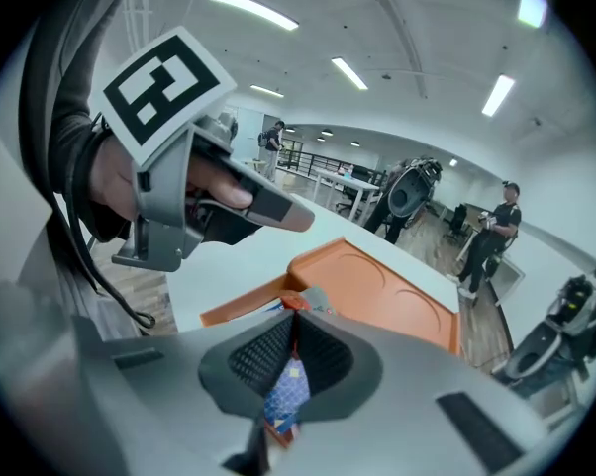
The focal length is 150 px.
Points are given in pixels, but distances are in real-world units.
(1) Checking: how far is the point at (392, 276) from the point at (211, 264)? Reply in plain English.
Solution: Somewhere around 0.330 m.
(2) From where this photo was taken, how far away is the point at (416, 316)? Reply in plain English.
Solution: Close to 0.157 m.
(3) The point at (242, 123) is how far from the point at (416, 316)? Reply in plain English.
Solution: That's roughly 6.349 m.
(4) how far away is the point at (219, 281) from the camera in this shot
Reply in plain English.
Solution: Approximately 0.243 m.
(5) 0.1 m: is the point at (392, 276) farther than that from the camera?
Solution: Yes.
(6) Nearer to camera: the point at (193, 326), or the point at (242, 123)? Reply in plain English.
Solution: Pretty sure it's the point at (193, 326).
(7) What is the true 3D distance from the point at (219, 281) to the point at (229, 170)? Reply in plain English.
Solution: They're about 0.219 m apart.
